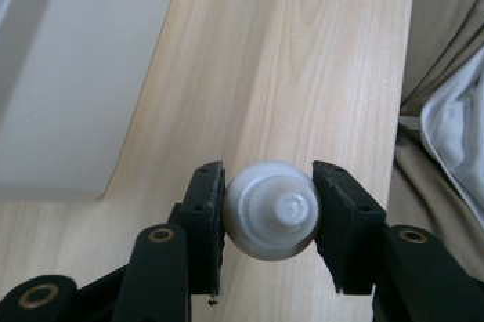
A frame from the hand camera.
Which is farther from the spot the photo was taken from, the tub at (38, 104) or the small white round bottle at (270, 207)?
tub
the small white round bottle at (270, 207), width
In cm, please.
2.8
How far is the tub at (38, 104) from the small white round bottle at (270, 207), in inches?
3.5
